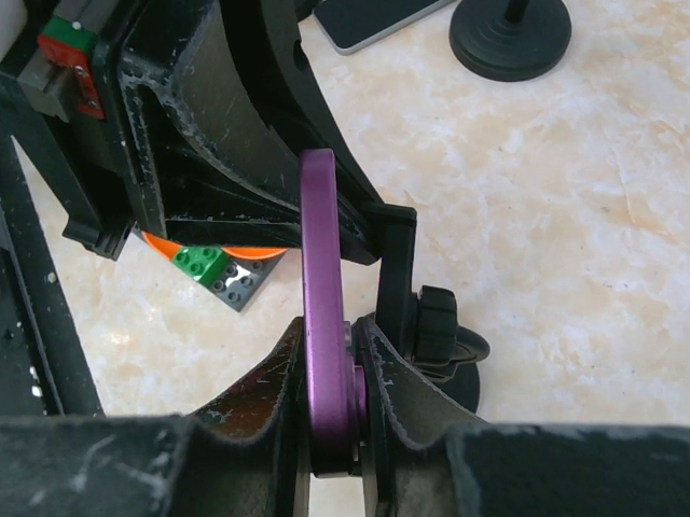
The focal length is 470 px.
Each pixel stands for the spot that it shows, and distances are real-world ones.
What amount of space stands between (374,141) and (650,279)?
0.836ft

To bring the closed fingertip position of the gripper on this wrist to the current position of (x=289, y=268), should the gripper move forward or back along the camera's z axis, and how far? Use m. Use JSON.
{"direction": "forward", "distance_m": 0.246}

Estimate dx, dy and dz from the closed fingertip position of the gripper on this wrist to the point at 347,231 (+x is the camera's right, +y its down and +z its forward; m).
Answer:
(0.002, -0.031, 0.010)

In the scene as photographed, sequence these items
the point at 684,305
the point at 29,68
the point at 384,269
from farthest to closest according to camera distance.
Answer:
the point at 684,305 → the point at 384,269 → the point at 29,68

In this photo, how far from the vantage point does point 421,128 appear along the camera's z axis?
0.42 m

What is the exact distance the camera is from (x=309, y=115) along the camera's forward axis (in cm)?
13.6

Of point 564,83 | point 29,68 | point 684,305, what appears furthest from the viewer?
point 564,83

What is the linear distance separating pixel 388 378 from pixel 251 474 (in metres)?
0.05

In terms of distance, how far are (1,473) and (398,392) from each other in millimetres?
63

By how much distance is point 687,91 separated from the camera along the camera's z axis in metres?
0.41

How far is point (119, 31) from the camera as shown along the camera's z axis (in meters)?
0.08

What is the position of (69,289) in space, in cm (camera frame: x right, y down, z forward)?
(-24.2, 2.7, 41.1)

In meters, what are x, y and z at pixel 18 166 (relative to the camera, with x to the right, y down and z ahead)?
(-0.325, -0.092, 0.466)

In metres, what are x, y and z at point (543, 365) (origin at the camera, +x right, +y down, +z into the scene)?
(0.150, 0.081, 0.347)

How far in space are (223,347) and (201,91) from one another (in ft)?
1.04

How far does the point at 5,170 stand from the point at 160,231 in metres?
0.43

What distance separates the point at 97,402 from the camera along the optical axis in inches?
14.99

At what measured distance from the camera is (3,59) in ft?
0.25

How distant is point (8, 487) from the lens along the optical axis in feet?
0.10

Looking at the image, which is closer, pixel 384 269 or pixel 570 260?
pixel 384 269

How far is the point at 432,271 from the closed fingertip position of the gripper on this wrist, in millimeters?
242

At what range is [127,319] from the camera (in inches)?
15.60

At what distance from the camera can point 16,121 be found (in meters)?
0.09

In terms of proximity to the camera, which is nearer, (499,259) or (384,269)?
(384,269)

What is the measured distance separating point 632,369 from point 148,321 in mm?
384

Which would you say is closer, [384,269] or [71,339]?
[384,269]

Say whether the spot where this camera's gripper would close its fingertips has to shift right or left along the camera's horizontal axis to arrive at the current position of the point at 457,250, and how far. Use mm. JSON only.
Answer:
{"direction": "right", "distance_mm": 94}
